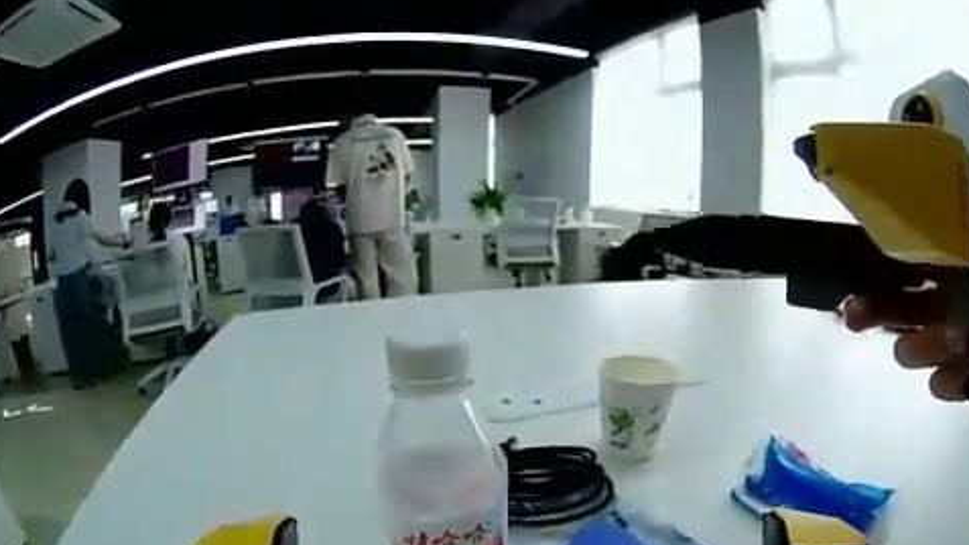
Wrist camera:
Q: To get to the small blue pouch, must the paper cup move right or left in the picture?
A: right
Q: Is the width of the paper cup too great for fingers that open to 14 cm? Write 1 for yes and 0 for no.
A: 0
